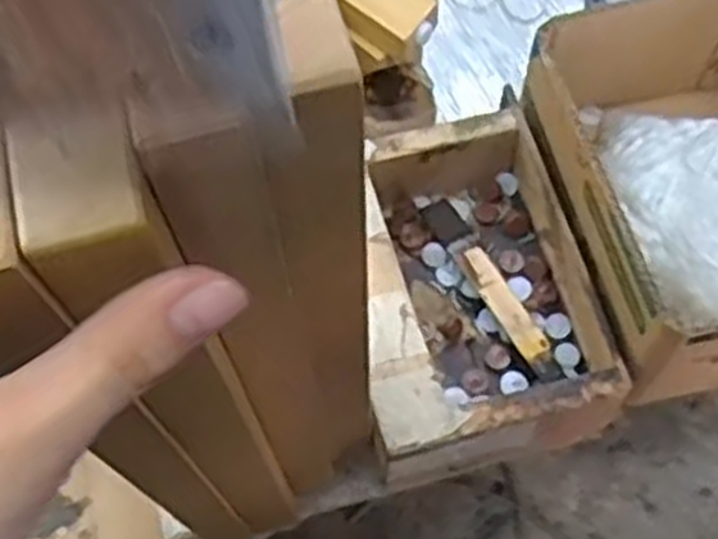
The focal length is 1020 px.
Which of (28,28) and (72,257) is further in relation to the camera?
(72,257)

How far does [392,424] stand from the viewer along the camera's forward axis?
0.602m

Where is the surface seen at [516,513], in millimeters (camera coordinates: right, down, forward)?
(226, 352, 1465)

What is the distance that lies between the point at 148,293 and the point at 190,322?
1.1cm

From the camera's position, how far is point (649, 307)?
599mm

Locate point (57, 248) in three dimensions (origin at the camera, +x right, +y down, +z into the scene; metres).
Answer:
(-0.063, -0.004, 0.214)

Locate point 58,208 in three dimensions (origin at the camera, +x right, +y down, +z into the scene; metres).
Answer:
(-0.064, -0.013, 0.216)

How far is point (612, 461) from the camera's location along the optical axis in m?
1.493

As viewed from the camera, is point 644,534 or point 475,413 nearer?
point 475,413

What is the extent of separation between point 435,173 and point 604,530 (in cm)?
89.6

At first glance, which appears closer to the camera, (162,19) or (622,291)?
(162,19)

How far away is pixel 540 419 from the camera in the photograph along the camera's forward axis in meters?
0.606

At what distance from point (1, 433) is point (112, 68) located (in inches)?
3.19

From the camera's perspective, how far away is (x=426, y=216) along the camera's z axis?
0.751m

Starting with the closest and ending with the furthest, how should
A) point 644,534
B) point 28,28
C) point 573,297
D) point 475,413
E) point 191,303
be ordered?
point 28,28, point 191,303, point 475,413, point 573,297, point 644,534

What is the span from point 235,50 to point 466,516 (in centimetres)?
135.3

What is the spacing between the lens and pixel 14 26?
0.531ft

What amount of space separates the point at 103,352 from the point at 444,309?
1.685 ft

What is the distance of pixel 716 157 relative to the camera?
68.2 centimetres

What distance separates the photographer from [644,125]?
0.740 meters

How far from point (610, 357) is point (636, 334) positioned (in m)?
0.027

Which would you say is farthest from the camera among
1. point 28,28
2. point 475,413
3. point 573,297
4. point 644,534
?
point 644,534

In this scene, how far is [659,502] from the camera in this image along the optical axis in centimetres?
146.8
